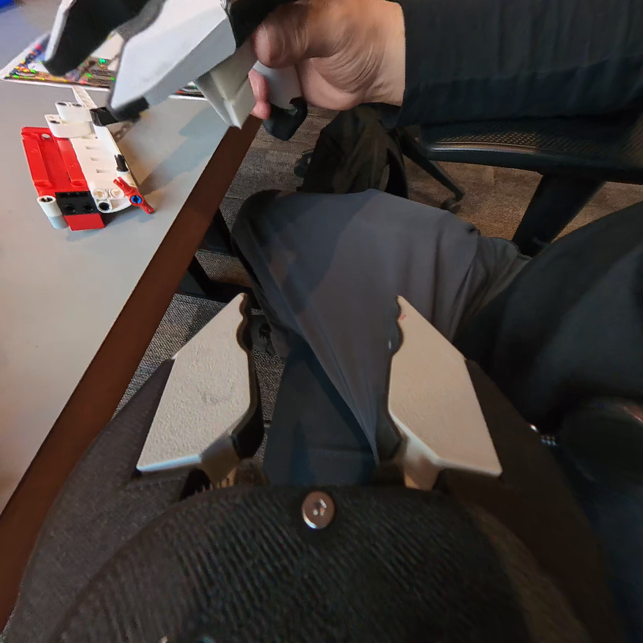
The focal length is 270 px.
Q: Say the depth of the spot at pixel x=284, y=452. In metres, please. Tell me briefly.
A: Around 0.327m.
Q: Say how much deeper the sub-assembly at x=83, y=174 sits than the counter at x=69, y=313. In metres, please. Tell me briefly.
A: 0.024m, approximately.
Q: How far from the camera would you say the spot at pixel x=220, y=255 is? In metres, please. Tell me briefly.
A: About 0.991m from the camera.
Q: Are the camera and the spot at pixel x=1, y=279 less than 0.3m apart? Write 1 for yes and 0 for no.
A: 1
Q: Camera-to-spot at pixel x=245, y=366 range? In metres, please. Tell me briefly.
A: Maybe 0.089m.
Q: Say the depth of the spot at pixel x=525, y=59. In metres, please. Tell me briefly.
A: Looks like 0.188m.
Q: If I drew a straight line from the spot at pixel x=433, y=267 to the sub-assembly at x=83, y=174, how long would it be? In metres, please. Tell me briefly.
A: It comes to 0.262m.
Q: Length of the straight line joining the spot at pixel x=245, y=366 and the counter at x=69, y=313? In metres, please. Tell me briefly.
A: That's roughly 0.124m.
